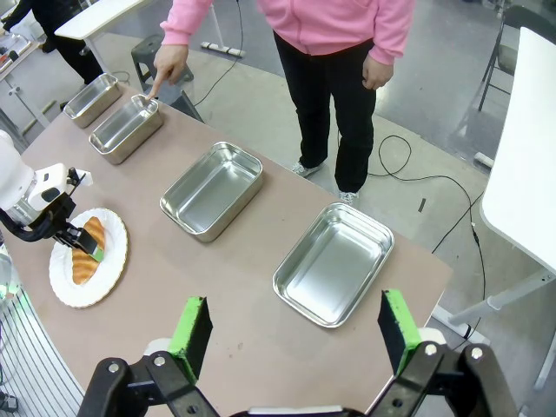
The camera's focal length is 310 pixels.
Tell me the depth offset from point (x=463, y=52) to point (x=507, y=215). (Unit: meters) Just about -1.60 m.
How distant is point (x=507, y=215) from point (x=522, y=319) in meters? Best guess: 1.06 m.
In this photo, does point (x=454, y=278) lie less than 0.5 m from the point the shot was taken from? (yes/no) no
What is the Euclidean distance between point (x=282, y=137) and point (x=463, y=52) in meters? It comes to 1.84 m.
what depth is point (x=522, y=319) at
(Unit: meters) Somewhere near 1.12 m.
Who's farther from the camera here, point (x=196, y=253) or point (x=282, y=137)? Point (x=282, y=137), by depth.
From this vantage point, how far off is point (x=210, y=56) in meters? 2.44 m or so.
